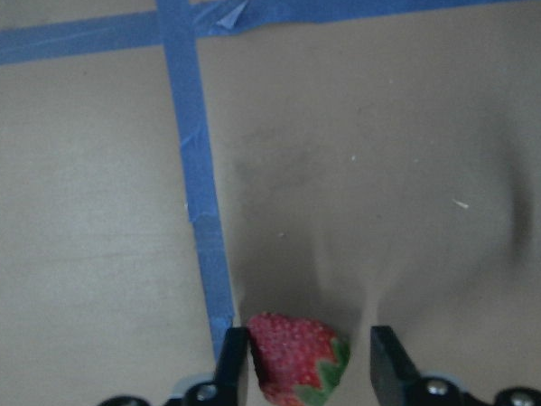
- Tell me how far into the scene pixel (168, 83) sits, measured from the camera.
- 13.4 cm
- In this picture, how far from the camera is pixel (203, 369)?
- 16.4 cm
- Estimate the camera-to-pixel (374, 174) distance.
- 14.2 cm
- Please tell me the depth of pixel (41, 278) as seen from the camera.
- 15.3 cm
